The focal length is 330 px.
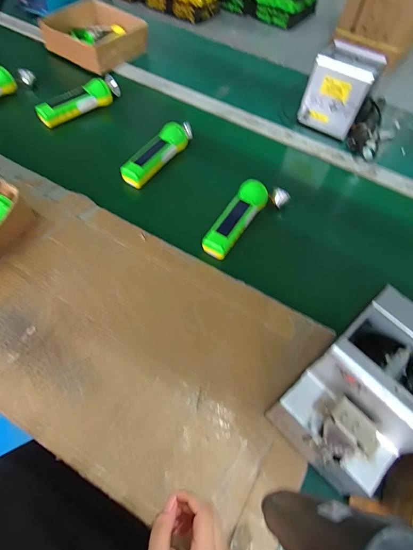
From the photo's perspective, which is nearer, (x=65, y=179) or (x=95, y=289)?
(x=95, y=289)

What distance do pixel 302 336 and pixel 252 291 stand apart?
10.5 cm

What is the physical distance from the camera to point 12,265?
533mm

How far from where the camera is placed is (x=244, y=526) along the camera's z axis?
0.378 m

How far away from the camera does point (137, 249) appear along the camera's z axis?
22.24 inches

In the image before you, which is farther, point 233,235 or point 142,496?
point 233,235

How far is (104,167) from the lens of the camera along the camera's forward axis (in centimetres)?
84.1

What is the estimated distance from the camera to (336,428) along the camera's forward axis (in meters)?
0.345

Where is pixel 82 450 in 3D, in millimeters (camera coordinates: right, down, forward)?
(-152, 214, 409)

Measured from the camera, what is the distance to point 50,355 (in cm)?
46.5

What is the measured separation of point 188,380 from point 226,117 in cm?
64.9

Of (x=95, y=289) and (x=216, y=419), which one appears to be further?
(x=95, y=289)

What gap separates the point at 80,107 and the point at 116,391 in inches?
24.62

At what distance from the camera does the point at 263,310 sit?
51.9 cm

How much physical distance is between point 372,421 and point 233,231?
34.1 centimetres

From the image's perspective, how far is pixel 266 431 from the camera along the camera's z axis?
1.411 ft

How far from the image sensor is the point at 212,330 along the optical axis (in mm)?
499

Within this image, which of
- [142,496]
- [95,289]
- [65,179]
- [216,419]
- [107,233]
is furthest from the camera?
[65,179]

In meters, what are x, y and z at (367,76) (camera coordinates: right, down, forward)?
(0.326, -0.402, 0.676)

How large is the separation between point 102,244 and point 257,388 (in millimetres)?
336

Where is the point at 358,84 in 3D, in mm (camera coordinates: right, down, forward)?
(317, -397, 697)

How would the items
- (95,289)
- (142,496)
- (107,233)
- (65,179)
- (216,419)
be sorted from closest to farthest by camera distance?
1. (142,496)
2. (216,419)
3. (95,289)
4. (107,233)
5. (65,179)

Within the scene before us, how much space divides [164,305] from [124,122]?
0.541 meters
